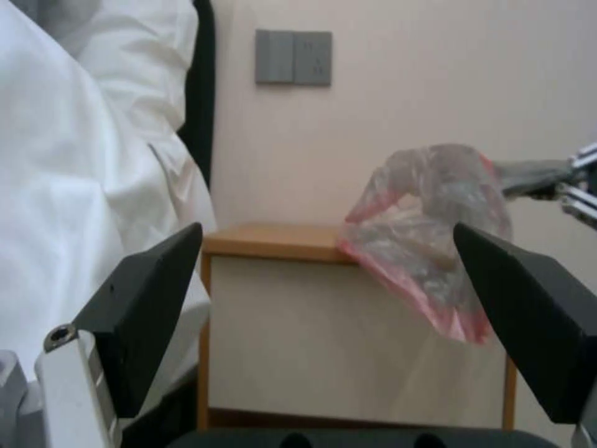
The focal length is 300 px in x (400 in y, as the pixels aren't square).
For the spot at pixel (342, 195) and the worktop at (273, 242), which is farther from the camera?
the spot at pixel (342, 195)
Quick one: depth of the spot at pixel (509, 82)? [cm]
65.1 cm
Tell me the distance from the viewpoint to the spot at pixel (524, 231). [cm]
65.6 cm
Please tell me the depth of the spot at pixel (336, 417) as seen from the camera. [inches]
14.7 in
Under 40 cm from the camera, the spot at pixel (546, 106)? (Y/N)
N
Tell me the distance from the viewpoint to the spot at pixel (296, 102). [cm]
70.8 cm
